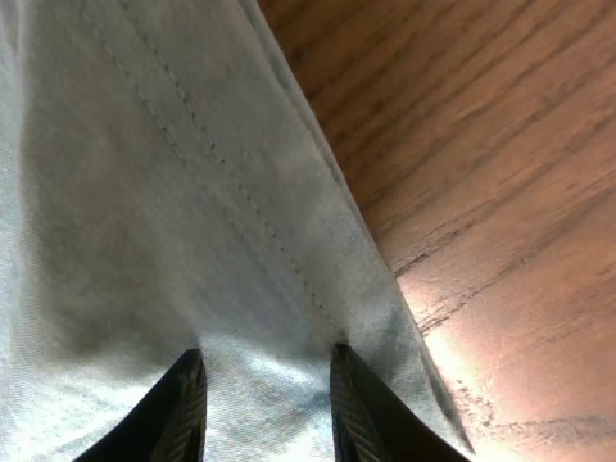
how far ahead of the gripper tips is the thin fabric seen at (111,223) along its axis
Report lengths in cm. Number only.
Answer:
1.0
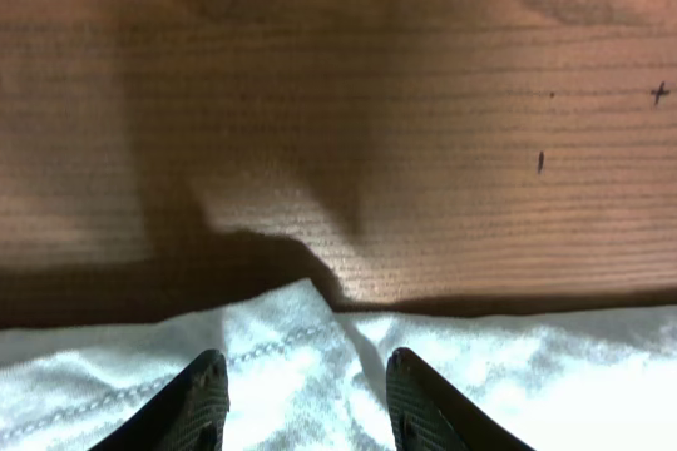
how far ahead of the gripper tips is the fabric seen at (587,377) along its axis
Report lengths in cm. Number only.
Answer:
2.4
